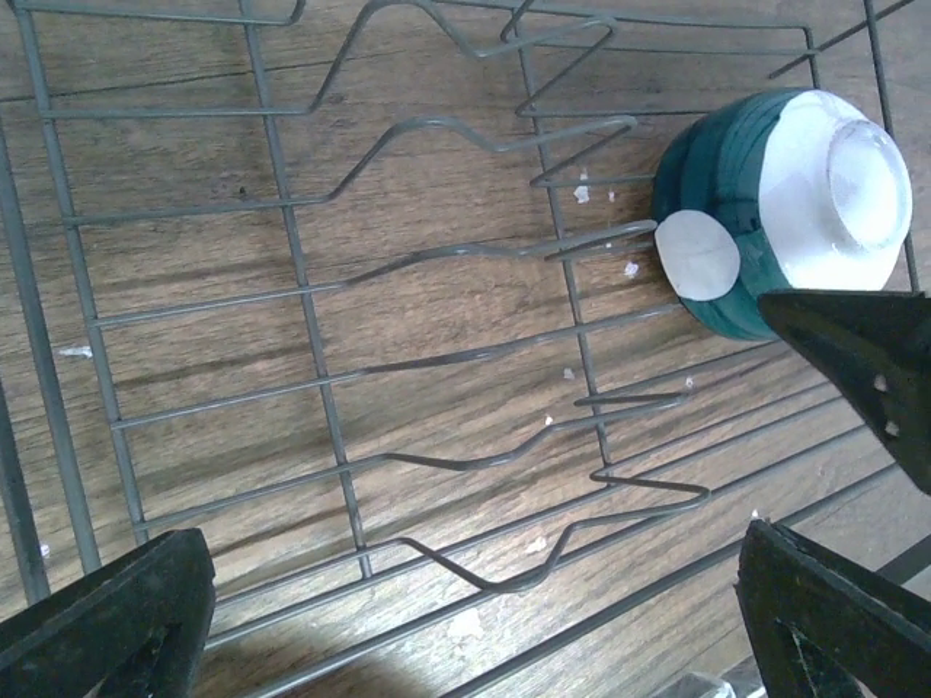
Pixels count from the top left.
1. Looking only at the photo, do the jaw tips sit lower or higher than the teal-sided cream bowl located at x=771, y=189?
The jaw tips are lower in the photo.
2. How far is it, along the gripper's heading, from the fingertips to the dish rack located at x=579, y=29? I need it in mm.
Approximately 238 millimetres.
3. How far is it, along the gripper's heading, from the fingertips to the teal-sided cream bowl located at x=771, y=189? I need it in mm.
Approximately 152 millimetres.
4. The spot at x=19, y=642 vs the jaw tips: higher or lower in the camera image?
In the camera image, the spot at x=19, y=642 appears lower than the jaw tips.
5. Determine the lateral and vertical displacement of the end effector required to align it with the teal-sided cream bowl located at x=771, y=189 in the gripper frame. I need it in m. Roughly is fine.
Move 0.11 metres to the right and 0.04 metres up.
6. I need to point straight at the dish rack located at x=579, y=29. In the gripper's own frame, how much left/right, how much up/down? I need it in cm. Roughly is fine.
The alignment correction needed for the dish rack located at x=579, y=29 in the end effector's frame is 5 centimetres to the right and 10 centimetres up.
